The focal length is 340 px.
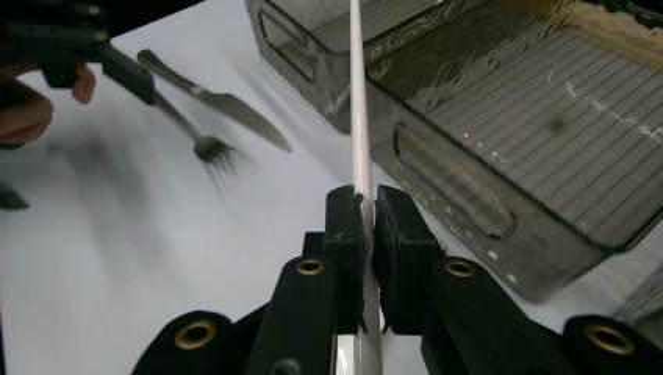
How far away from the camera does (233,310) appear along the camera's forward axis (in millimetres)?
207

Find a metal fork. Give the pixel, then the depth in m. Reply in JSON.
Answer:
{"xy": [205, 144], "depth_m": 0.285}

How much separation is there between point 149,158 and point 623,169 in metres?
0.36

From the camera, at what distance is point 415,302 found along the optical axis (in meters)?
0.07

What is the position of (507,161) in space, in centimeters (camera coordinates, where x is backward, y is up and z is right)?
(-24.3, 1.8, 12.7)

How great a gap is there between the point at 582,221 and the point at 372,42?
174mm

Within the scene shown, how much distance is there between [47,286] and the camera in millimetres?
231

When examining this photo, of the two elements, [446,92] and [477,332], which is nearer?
[477,332]

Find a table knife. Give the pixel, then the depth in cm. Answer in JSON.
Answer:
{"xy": [225, 110], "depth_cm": 30.6}

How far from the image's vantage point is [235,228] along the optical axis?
0.24 metres

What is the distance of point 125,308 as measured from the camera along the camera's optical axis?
8.50 inches

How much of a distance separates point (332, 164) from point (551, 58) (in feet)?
0.72

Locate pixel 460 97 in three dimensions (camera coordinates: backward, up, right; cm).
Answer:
(-28.5, 7.5, 10.9)

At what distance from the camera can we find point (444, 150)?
0.563 ft

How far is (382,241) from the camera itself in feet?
0.27

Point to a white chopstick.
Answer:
(358,117)

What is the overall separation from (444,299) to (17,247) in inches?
12.57

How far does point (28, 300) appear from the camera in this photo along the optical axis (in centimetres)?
22.7

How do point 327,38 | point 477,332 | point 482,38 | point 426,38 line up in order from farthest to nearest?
point 327,38
point 482,38
point 426,38
point 477,332

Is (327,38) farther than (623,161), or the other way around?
(327,38)
